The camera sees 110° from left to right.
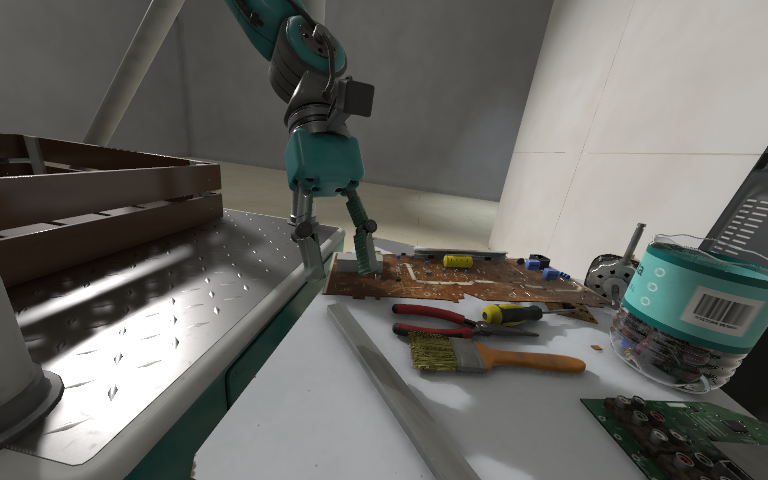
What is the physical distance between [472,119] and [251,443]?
10.826 feet

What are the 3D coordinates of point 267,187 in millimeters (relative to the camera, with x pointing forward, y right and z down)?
(2253, -968, -436)

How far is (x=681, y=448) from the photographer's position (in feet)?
0.611

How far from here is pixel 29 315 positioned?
26.9cm

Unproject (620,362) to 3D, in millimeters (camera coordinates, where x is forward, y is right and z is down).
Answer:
(282, 246, 128)

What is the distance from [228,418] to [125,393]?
10.0 cm

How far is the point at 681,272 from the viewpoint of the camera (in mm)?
232

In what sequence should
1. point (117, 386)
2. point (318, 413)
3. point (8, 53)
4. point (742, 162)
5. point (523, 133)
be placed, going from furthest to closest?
point (8, 53), point (523, 133), point (742, 162), point (117, 386), point (318, 413)

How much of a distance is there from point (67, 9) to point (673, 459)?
3.837 meters

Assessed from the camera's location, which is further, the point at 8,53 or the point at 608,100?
the point at 8,53

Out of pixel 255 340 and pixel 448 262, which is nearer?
pixel 255 340

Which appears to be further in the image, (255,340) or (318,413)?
(255,340)

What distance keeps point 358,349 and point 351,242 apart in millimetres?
1046

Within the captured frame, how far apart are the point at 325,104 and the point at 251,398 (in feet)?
0.886

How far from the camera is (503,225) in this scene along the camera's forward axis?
129.1 cm

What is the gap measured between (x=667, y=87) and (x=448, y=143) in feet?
8.745

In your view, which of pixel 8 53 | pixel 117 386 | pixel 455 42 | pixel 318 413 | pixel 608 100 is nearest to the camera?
pixel 318 413

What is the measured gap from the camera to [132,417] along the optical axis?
0.191m

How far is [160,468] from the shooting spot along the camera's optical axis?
201 millimetres

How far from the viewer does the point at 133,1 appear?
8.414 feet

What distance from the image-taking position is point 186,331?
27.6 centimetres

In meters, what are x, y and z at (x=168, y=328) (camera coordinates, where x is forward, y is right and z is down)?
(0.276, -0.220, 0.090)

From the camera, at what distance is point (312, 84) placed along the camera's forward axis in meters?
0.274
